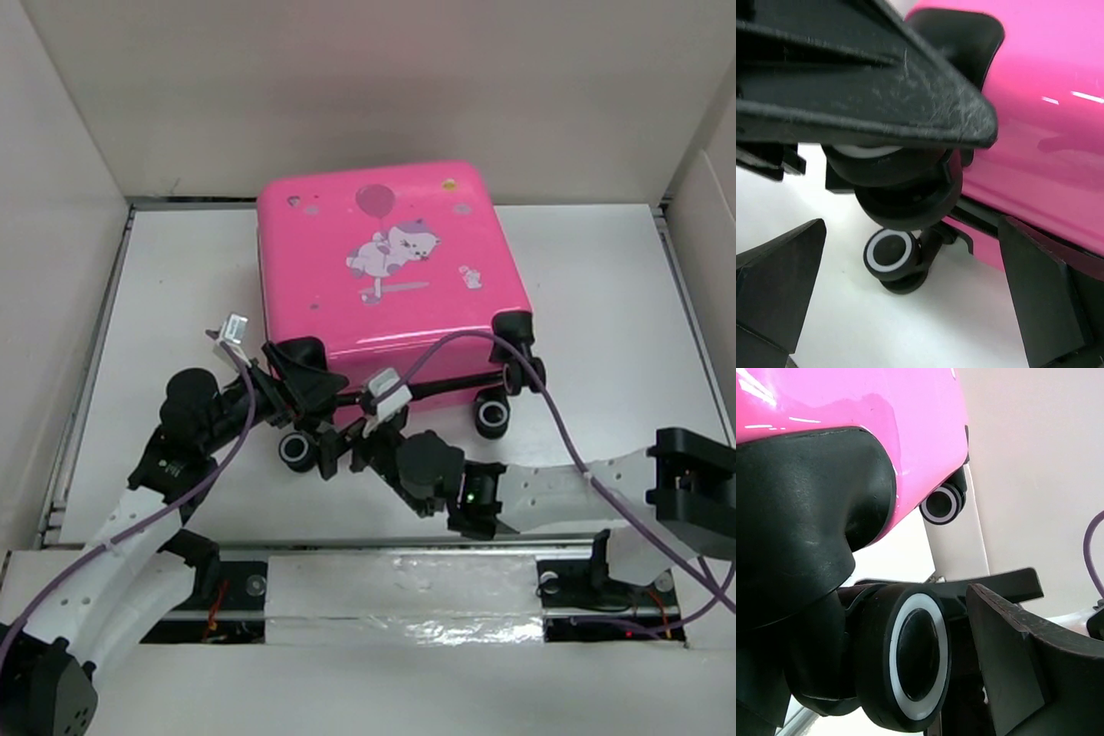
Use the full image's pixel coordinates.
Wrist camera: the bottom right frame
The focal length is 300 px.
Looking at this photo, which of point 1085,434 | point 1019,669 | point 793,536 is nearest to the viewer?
point 793,536

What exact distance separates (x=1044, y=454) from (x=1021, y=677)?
74.6 cm

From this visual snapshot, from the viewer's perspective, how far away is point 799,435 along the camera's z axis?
0.201 ft

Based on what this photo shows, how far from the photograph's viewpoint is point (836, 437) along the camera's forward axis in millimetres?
71

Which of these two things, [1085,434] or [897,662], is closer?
[897,662]

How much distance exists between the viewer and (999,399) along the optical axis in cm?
73.4

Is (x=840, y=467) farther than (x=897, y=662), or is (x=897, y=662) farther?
(x=897, y=662)

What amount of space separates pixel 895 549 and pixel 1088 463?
18.96 inches

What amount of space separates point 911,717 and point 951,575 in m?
0.776

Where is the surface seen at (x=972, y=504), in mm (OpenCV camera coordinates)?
(138, -127, 806)

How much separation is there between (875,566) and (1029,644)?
479 millimetres

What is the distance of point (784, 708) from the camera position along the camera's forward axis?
0.358 ft

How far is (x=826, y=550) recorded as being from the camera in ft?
0.232

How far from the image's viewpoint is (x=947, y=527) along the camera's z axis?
83.9 cm

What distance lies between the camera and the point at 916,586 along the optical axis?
0.116 meters

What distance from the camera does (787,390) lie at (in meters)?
0.062

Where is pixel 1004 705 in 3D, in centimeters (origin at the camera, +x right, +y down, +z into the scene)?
(2.8, 5.0, 9.9)

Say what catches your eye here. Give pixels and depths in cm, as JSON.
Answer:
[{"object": "white-ringed wheel", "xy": [915, 656], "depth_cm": 11.0}, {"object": "black corner housing", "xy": [767, 536], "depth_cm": 6.0}]
